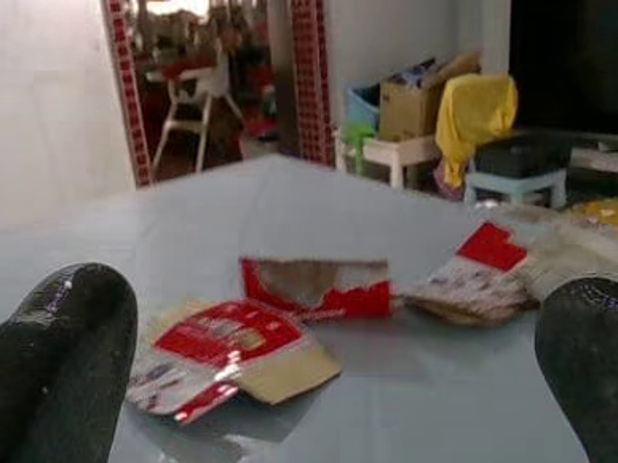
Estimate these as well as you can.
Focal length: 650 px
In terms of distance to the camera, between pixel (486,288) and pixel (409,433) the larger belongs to pixel (486,288).
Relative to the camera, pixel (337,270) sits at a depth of 0.458m.
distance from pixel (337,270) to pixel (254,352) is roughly 0.089m
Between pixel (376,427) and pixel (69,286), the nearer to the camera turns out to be pixel (69,286).
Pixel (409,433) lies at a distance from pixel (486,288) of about 0.178m.
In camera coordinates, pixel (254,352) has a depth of 0.408m.
